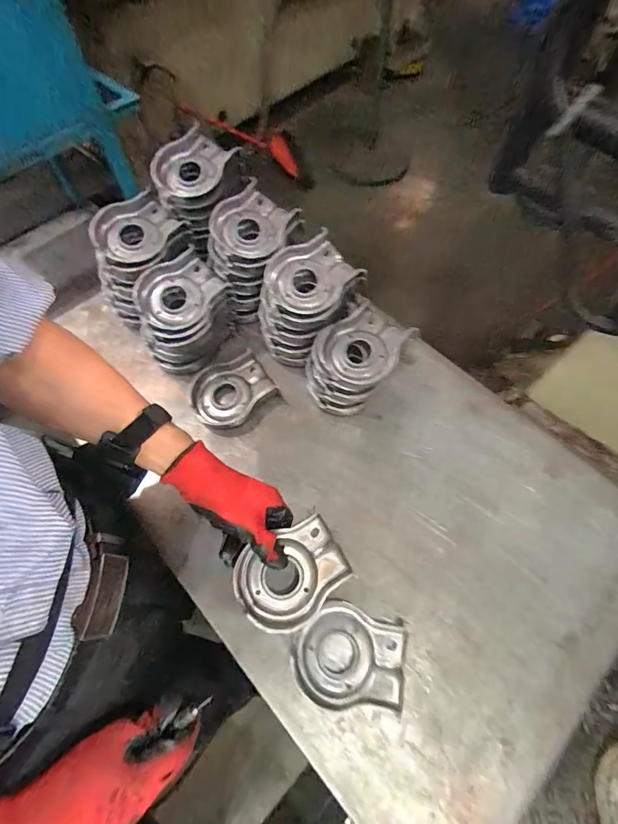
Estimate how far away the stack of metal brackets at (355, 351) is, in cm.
56.7
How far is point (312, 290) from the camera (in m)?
0.521
